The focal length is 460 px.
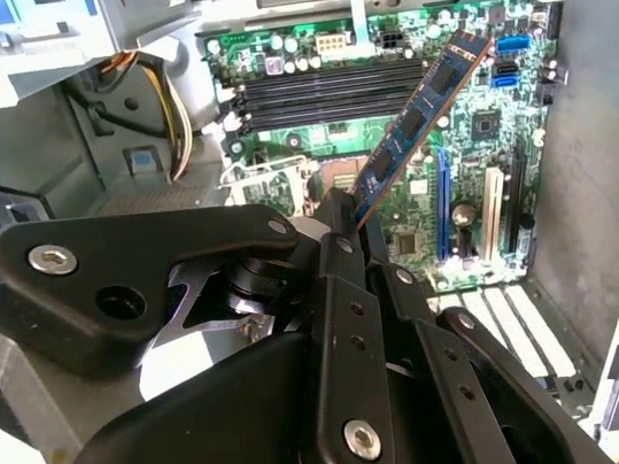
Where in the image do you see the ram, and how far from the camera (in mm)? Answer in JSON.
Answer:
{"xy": [418, 117], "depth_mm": 136}

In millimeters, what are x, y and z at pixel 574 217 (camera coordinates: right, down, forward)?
(196, -11, 324)

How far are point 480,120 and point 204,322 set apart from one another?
0.980 feet

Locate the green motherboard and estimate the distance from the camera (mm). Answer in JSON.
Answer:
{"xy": [481, 129], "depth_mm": 339}

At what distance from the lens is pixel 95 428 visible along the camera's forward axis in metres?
0.062

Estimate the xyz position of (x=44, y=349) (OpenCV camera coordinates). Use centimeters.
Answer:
(-3.8, 1.7, 6.7)

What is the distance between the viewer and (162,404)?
6.3cm

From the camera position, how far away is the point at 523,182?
357 mm

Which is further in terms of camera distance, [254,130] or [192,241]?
[254,130]

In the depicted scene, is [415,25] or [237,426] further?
[415,25]

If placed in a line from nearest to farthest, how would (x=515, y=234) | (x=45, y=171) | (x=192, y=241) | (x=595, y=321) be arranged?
1. (x=192, y=241)
2. (x=45, y=171)
3. (x=595, y=321)
4. (x=515, y=234)

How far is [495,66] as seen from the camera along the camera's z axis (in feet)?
1.026

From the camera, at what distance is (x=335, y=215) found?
0.143 m

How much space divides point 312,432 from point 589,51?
1.028 feet

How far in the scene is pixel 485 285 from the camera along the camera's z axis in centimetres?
41.8

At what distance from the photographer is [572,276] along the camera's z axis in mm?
339

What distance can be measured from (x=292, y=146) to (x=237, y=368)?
0.286 metres

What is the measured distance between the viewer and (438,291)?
0.418 m

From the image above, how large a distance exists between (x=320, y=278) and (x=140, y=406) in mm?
49
